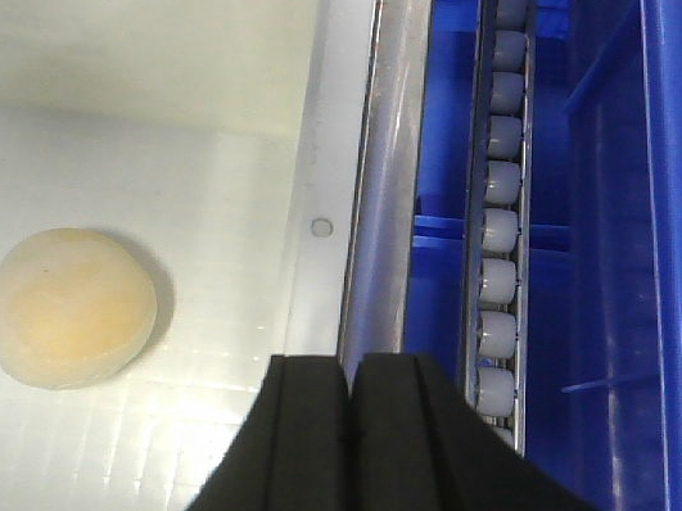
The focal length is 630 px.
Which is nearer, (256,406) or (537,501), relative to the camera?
(537,501)

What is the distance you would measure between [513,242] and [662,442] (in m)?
0.205

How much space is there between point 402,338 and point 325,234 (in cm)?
17.5

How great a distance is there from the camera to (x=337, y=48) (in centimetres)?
21.5

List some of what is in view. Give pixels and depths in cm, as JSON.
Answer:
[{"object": "yellow ball", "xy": [69, 307], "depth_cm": 33.4}]

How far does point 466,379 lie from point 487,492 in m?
0.333

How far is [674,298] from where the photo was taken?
0.243 meters

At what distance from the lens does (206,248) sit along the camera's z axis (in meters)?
0.398

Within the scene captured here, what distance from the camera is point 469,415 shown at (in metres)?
0.095

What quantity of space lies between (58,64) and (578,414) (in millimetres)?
367

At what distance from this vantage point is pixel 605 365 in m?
0.337

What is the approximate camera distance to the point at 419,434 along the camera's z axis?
92mm

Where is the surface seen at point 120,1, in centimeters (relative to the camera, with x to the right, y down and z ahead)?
(-11.2, -12.9, 32.2)

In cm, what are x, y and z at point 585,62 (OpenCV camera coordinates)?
(16.4, -13.0, 42.5)

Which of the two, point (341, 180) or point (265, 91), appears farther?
point (265, 91)

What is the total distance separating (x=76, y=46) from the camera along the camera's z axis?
364 mm

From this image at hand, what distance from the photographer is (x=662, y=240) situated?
0.834 feet

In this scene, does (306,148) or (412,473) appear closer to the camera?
(412,473)
